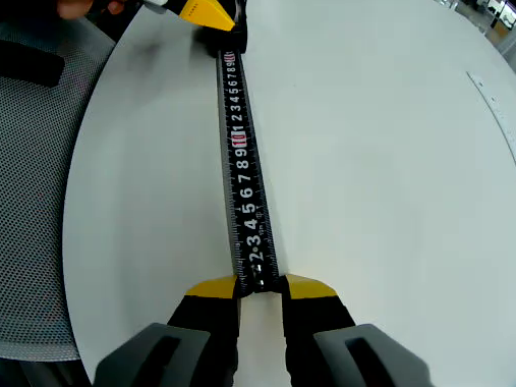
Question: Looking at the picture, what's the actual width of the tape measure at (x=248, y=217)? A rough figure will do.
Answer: It measures about 1 inch.

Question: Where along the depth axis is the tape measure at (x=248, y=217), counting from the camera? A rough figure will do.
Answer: Roughly 5 inches.

